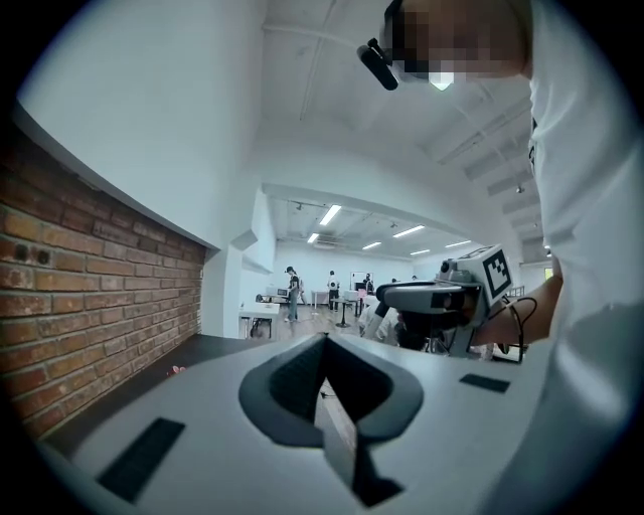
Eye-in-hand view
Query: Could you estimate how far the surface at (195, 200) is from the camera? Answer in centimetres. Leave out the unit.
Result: 64.3
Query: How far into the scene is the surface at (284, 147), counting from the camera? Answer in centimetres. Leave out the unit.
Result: 145.3
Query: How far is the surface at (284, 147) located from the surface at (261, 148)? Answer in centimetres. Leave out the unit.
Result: 25.6
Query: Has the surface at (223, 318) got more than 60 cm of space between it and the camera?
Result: Yes
